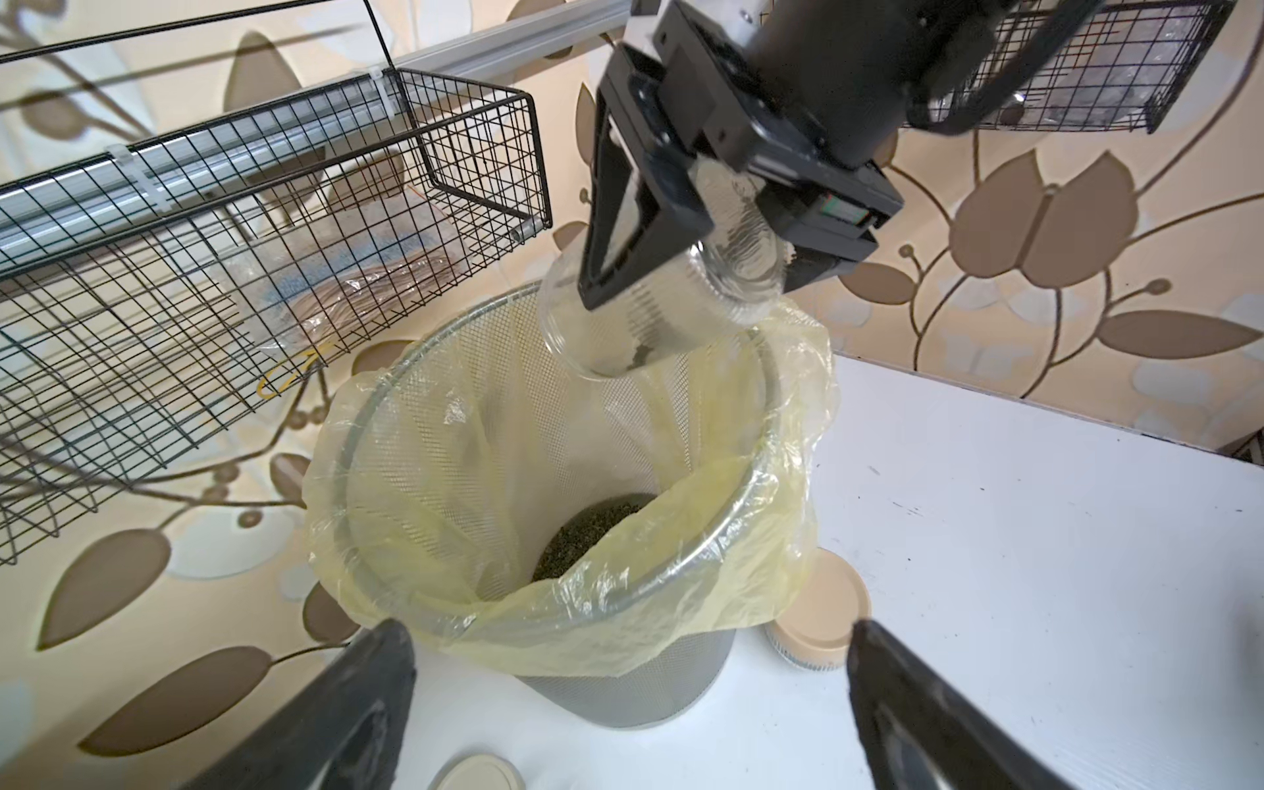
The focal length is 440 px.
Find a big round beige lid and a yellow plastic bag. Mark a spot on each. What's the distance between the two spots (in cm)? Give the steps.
Big round beige lid: at (810, 634), depth ≈ 33.2 cm
Yellow plastic bag: at (471, 446), depth ≈ 35.9 cm
Gap in the image plane ≈ 29.5 cm
Depth gap = 35.9 − 33.2 = 2.7 cm
Straight-line distance = √(gap in the image plane² + depth gap²) = √(29.5² + 2.7²) = 29.6 cm
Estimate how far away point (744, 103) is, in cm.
14.1
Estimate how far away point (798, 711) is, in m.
0.367
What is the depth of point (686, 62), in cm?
15.2
